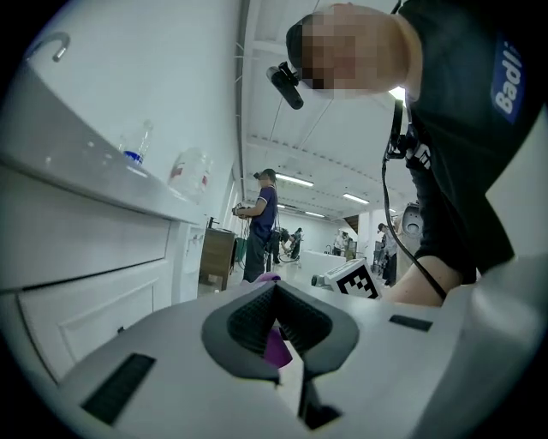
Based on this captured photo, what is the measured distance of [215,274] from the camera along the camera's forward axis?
1.406 meters

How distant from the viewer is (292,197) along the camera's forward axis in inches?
194.04

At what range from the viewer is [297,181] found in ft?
12.259

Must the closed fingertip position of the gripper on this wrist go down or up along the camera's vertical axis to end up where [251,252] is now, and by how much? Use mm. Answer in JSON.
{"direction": "down", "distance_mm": 299}

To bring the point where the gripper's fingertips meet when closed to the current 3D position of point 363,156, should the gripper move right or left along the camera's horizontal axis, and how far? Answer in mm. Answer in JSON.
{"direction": "right", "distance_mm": 2084}

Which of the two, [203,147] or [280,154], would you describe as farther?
[280,154]

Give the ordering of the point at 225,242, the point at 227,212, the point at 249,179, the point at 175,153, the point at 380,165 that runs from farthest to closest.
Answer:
1. the point at 249,179
2. the point at 227,212
3. the point at 380,165
4. the point at 225,242
5. the point at 175,153

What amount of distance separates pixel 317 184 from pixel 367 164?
72.94 inches

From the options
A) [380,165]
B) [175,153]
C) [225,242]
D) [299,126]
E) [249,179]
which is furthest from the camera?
[249,179]

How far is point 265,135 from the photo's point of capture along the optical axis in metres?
2.562

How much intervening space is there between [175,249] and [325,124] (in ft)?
9.246

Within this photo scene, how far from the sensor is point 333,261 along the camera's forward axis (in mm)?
3224

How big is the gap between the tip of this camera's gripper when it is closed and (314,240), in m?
5.278

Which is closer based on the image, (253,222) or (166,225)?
(166,225)

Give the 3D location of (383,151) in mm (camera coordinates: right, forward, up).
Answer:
(2382, 2163, 1511)

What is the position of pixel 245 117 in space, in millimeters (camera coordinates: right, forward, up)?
(-530, 1889, 1805)

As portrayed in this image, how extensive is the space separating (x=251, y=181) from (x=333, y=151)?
3095 mm

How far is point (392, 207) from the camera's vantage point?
157.15 inches

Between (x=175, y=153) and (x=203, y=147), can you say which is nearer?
(x=175, y=153)

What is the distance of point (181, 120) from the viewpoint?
65.7cm

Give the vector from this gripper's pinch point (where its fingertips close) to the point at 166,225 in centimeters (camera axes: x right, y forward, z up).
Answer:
(-26.2, 13.9, 3.8)

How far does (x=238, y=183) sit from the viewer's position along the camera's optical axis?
4576 mm

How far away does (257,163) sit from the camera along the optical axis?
3.695 metres

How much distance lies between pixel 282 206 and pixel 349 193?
2.549m

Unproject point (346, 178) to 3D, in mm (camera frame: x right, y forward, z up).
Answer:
(2183, 3588, 1258)

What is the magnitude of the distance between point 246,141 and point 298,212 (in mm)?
3368

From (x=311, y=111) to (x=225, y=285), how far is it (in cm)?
298.5
